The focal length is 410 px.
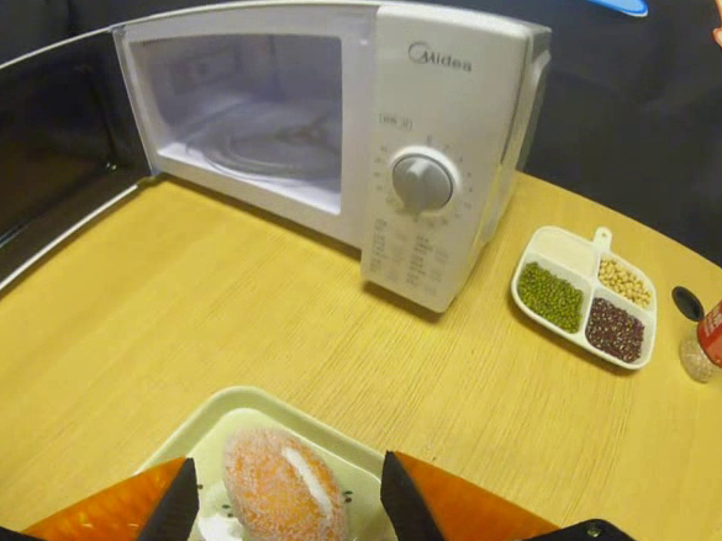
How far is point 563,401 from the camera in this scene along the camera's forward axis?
234 mm

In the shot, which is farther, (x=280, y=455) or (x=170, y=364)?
(x=170, y=364)

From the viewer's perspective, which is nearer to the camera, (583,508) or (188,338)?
(583,508)

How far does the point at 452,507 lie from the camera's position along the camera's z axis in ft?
0.327

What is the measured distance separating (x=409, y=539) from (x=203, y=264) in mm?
286

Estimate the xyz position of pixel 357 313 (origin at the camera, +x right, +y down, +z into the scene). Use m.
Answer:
(-0.002, 0.035, 0.284)

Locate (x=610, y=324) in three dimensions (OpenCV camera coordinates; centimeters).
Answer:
(20.1, 4.2, 26.7)

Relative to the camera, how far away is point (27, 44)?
1.727 ft

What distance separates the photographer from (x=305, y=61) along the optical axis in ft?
0.849

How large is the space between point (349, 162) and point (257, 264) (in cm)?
12.2

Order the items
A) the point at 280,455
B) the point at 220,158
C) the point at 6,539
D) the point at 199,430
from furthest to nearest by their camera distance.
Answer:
1. the point at 220,158
2. the point at 199,430
3. the point at 280,455
4. the point at 6,539

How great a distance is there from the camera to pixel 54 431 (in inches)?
7.27

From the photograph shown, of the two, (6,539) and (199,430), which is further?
(199,430)

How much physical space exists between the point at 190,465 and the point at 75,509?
2.12 inches

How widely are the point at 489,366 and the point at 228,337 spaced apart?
0.182 meters

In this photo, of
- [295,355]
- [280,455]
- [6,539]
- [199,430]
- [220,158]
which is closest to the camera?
[6,539]

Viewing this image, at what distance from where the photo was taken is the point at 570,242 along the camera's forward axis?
1.109 feet

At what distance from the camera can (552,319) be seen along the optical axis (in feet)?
0.884

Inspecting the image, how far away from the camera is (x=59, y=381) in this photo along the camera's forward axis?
21.5 centimetres

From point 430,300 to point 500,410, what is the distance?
96 millimetres

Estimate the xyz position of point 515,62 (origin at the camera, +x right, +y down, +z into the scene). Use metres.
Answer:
(0.080, -0.114, 0.156)

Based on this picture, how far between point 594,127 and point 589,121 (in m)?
0.013

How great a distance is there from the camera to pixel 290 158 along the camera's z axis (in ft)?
1.215
